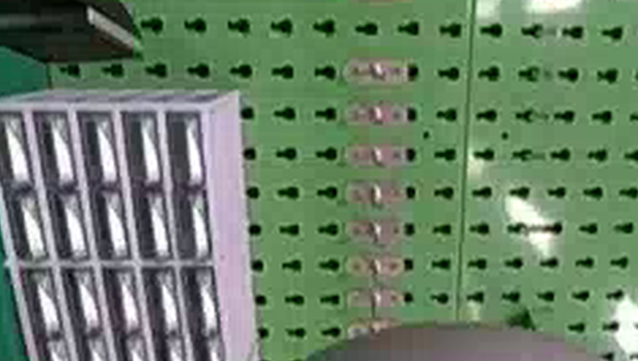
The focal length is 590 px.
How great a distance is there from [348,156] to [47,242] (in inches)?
13.51

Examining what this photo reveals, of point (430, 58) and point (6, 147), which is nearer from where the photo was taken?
point (6, 147)

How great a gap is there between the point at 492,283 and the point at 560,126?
8.95 inches

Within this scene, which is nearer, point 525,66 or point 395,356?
point 395,356

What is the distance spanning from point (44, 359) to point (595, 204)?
0.686 meters

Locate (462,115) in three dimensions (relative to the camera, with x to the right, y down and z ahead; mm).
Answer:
(180, -81, 720)

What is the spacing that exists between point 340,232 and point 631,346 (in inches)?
17.83

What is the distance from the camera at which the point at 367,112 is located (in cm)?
72.7

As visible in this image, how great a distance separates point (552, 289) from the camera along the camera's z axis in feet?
2.508

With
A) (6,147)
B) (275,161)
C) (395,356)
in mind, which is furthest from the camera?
(275,161)

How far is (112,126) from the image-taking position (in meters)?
0.600

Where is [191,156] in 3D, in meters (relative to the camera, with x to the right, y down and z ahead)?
(-0.120, -0.022, 0.593)

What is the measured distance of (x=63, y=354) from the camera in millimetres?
664

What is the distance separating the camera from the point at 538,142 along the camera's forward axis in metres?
0.719

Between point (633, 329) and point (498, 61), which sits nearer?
point (498, 61)

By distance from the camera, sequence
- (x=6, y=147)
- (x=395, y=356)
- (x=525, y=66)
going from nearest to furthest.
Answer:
(x=395, y=356)
(x=6, y=147)
(x=525, y=66)

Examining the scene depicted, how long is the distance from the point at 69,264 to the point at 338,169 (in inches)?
12.51

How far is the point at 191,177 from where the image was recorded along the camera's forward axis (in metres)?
0.598

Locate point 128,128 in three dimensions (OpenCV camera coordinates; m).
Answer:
(-0.181, -0.048, 0.606)

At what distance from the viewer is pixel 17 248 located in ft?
2.105

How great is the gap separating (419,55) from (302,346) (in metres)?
0.419

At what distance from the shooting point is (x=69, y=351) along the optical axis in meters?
0.664

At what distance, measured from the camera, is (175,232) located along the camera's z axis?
0.619 meters
